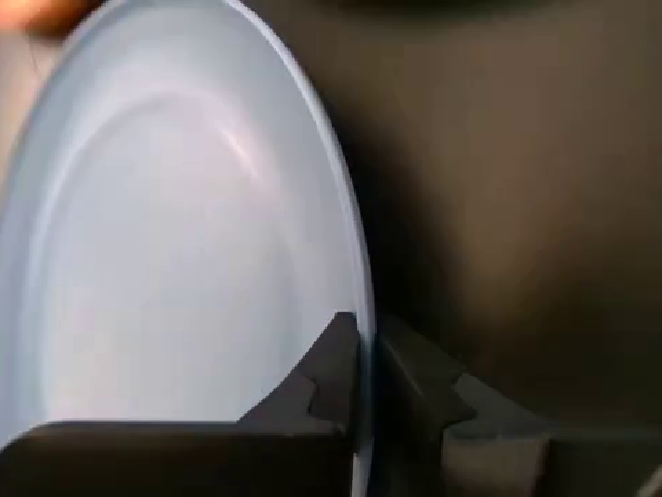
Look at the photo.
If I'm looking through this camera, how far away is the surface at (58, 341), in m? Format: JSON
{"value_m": 0.194}
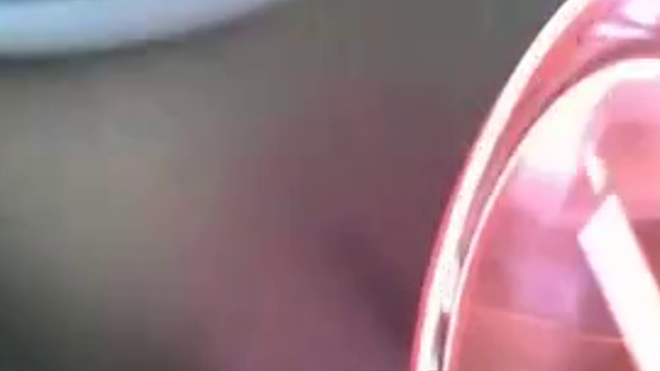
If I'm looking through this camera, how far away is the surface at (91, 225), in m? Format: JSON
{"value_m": 0.144}
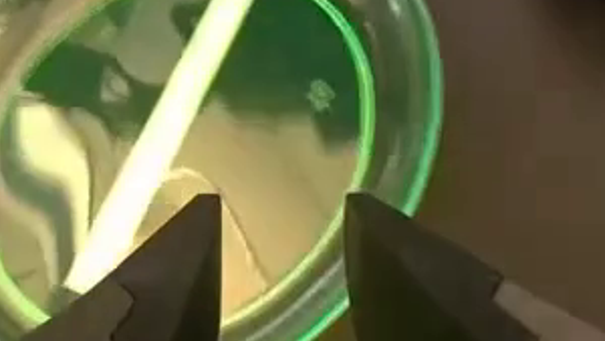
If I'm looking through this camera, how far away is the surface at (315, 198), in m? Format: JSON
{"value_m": 0.161}
